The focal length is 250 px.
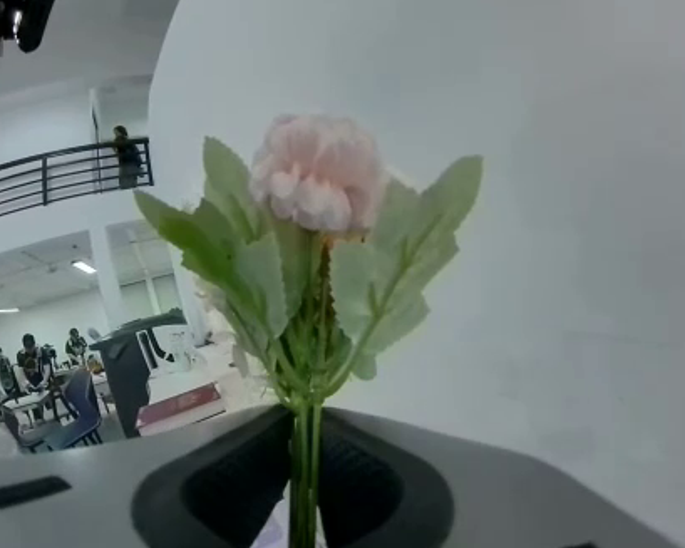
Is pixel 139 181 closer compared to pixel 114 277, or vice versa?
pixel 114 277

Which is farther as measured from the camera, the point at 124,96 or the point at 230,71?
the point at 124,96

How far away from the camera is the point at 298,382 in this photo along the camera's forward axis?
9.6 centimetres

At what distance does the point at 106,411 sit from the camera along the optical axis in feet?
7.63

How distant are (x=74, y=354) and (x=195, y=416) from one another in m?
5.84

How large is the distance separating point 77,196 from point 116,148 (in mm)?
1003

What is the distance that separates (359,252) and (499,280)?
222 mm

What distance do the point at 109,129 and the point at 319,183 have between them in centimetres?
582.0

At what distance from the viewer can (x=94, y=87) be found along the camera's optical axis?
2556 mm

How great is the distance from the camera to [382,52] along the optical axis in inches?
10.66

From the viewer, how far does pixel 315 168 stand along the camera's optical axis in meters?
0.10

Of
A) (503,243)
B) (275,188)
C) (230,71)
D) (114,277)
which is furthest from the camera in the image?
(114,277)

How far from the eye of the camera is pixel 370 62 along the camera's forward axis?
0.29 m

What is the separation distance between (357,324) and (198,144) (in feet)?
3.89

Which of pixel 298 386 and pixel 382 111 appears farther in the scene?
pixel 382 111

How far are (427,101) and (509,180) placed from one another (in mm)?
126

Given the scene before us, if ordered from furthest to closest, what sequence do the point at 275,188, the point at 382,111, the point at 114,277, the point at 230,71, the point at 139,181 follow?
the point at 139,181 → the point at 114,277 → the point at 230,71 → the point at 382,111 → the point at 275,188

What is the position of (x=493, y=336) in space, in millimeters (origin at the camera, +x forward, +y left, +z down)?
(266, -170, 67)

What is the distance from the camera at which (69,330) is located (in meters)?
3.30

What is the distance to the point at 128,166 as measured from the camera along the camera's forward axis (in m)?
2.77

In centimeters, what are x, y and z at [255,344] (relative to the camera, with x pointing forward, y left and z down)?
(9.5, 3.4, 2.8)

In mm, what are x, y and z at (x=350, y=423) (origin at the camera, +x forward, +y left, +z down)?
(87, -5, 56)

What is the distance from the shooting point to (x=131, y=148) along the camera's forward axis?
2.80m
